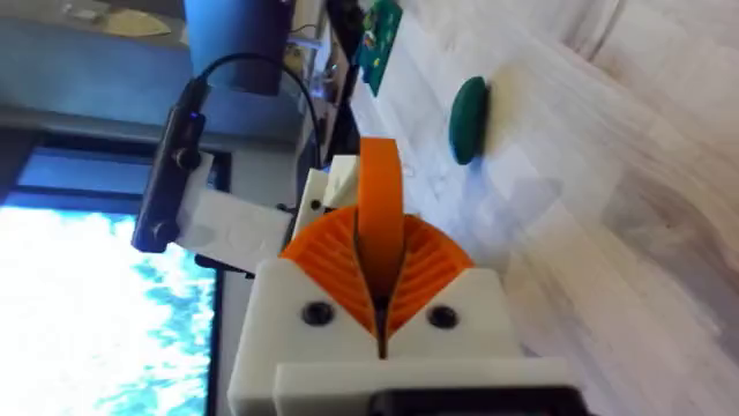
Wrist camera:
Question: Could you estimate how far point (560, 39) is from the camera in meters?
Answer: Point (560, 39) appears at a camera distance of 0.35 meters.

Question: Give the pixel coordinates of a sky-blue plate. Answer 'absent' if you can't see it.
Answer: absent

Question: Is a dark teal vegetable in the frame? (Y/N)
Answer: Y

